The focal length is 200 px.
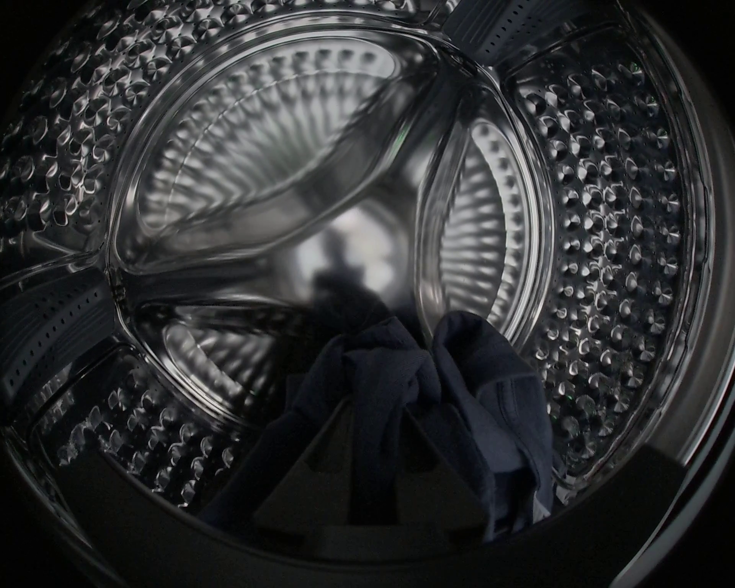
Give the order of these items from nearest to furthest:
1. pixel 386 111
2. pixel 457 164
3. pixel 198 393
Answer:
pixel 386 111 → pixel 457 164 → pixel 198 393

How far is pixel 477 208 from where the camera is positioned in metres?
0.17

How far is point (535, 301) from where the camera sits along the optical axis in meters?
0.21

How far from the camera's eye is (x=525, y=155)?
167mm

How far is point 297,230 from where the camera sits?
11.9 cm

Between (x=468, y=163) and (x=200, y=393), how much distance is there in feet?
1.26

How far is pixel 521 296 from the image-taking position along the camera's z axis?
0.22 metres

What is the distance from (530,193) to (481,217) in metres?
0.09

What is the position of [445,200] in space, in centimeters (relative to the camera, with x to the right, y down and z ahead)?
(6.2, -7.4, 14.3)

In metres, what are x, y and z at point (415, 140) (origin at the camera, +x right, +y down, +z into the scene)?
(0.036, -0.111, 0.120)

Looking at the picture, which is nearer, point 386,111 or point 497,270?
point 386,111

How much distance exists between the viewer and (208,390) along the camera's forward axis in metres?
0.18

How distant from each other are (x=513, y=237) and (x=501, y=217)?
0.104ft

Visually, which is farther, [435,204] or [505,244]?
[505,244]

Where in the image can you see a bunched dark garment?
(474, 366)

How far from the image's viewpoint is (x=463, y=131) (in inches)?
5.54

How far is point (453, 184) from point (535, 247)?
0.16 metres

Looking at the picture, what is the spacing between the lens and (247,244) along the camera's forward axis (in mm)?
122
